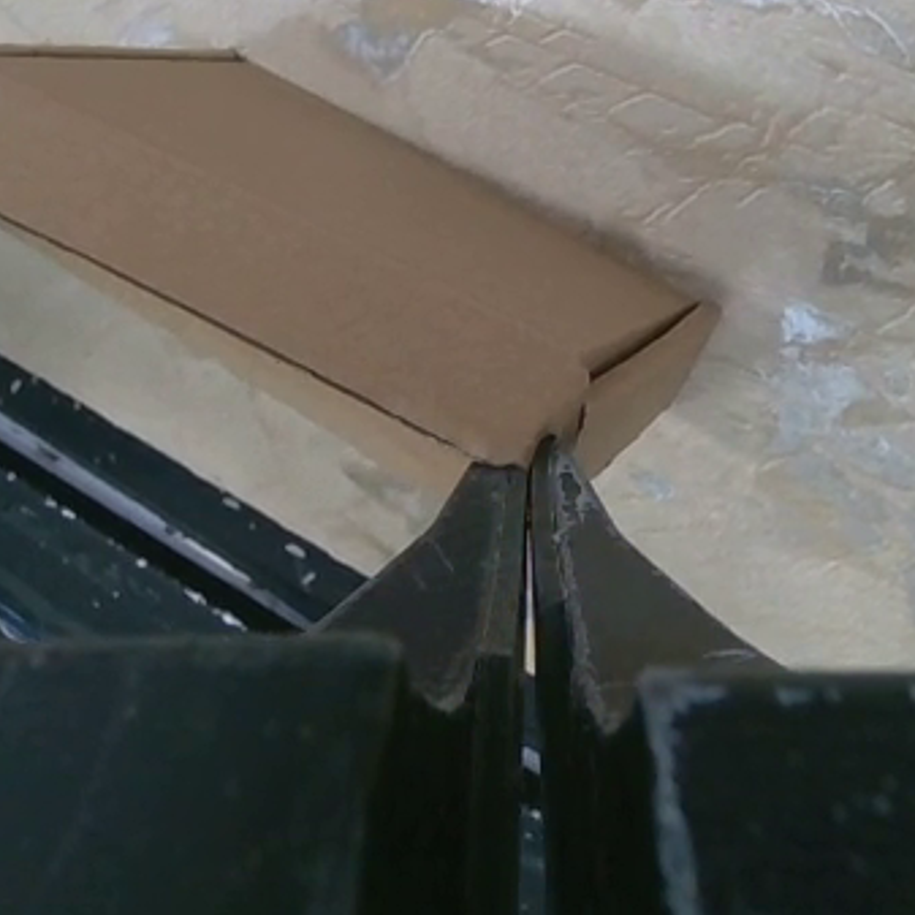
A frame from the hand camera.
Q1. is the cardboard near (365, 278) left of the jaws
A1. yep

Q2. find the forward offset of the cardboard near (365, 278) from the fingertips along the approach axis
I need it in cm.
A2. 2.5 centimeters from the fingertips.

